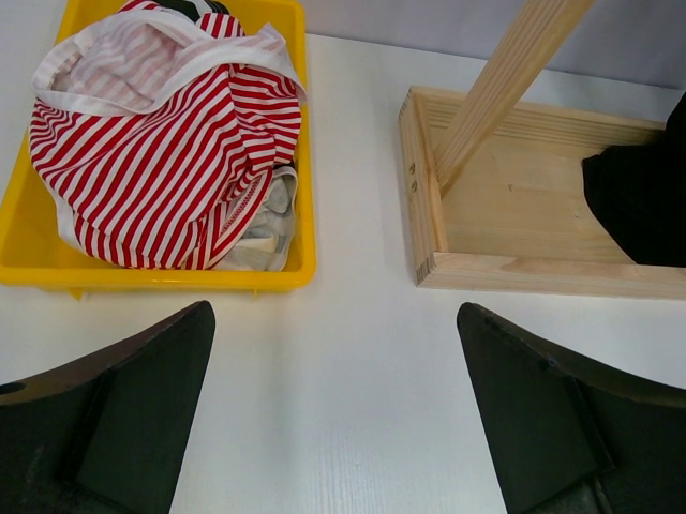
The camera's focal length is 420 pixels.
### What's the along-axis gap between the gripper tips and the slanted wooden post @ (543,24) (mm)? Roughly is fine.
220

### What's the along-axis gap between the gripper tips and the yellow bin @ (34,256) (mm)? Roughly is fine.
142

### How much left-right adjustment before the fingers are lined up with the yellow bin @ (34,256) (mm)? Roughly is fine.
257 to the left

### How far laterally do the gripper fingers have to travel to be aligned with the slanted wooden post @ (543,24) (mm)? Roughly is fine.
134 to the right

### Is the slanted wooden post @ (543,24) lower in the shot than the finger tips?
no

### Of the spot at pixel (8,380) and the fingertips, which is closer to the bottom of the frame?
the spot at pixel (8,380)

